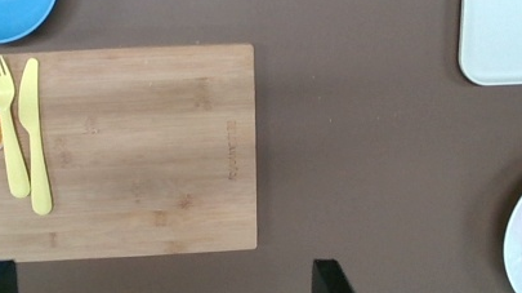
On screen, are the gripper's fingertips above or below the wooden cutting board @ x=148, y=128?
Below.
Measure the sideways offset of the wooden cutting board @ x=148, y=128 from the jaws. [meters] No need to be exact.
0.04 meters left.
